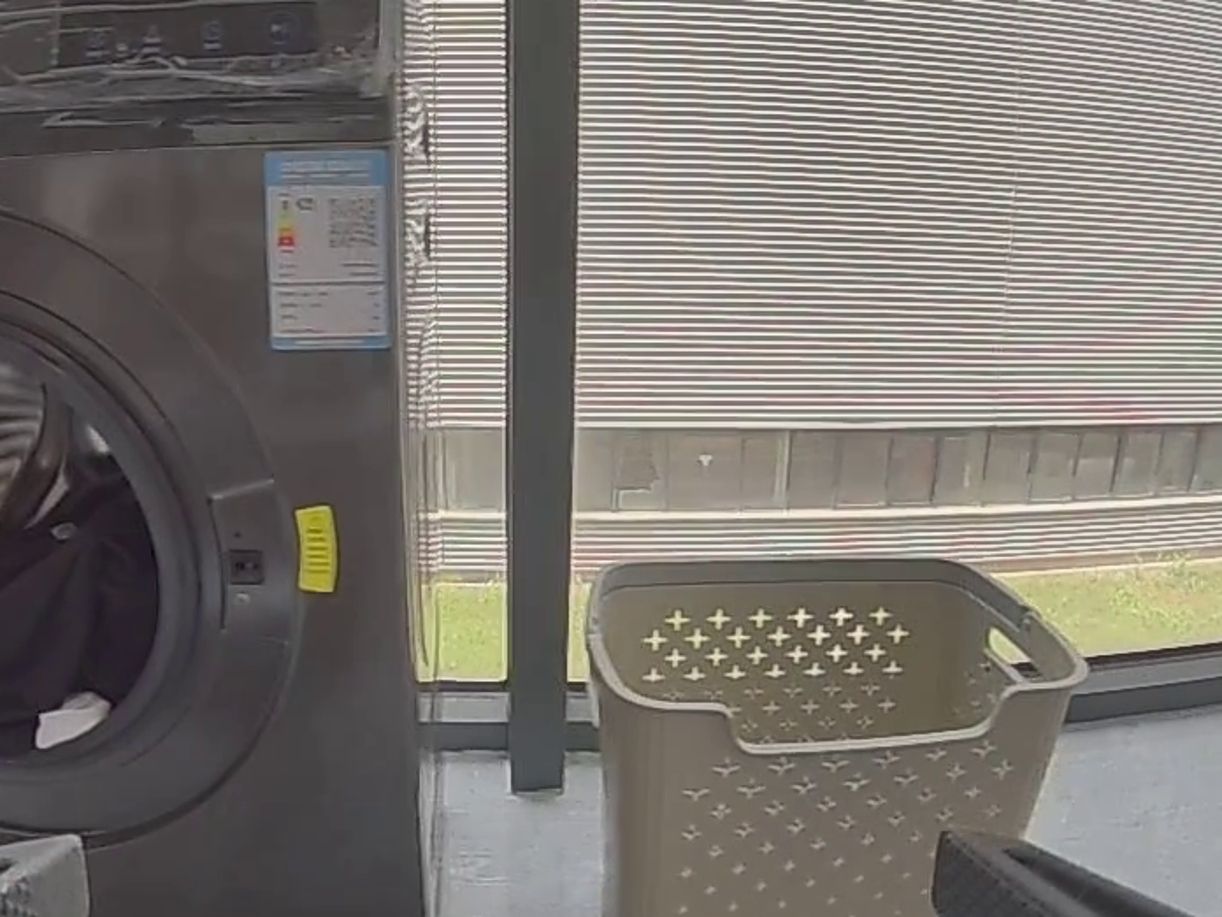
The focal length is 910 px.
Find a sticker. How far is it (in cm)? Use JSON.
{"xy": [330, 208], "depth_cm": 48.7}
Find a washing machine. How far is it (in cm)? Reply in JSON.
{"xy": [4, 301], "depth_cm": 49.8}
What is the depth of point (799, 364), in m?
1.028
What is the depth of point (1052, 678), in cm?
63.0
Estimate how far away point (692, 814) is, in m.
0.614
